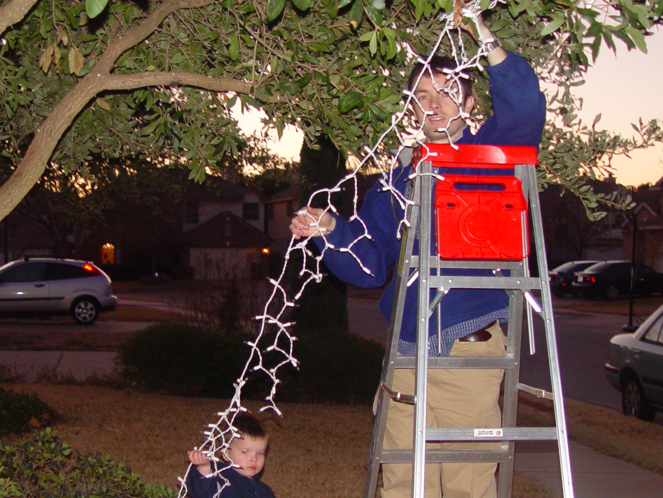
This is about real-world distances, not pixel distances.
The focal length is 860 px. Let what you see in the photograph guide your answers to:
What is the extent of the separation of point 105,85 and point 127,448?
4862 mm

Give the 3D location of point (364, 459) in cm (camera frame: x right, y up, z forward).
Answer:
(29, -182, 739)

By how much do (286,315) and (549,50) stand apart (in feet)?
23.3

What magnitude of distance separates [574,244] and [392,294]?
45.9 m

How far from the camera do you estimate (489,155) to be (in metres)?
2.86

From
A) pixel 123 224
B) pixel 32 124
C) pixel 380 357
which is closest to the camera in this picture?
pixel 32 124

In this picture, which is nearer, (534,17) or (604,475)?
(534,17)

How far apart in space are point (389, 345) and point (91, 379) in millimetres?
8957

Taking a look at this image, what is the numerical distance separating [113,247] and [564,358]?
35.3 m

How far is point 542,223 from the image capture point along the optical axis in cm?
283

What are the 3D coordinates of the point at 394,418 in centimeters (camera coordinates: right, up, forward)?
(25, -67, 336)

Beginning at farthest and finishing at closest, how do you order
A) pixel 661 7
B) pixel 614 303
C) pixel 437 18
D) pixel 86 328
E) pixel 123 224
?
pixel 123 224 > pixel 614 303 > pixel 86 328 > pixel 437 18 > pixel 661 7

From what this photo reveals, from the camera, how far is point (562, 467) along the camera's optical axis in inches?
102

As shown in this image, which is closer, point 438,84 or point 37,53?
point 438,84

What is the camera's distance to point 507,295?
3312mm

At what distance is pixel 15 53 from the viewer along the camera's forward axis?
15.0 ft

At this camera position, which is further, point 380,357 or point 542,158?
point 380,357

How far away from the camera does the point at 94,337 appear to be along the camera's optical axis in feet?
59.7

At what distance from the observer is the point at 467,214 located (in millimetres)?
2826

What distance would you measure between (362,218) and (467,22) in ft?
2.99

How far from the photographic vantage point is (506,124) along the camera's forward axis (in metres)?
2.90

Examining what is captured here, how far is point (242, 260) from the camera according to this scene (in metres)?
17.1

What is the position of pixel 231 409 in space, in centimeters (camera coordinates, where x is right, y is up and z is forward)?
(-34, -54, 289)
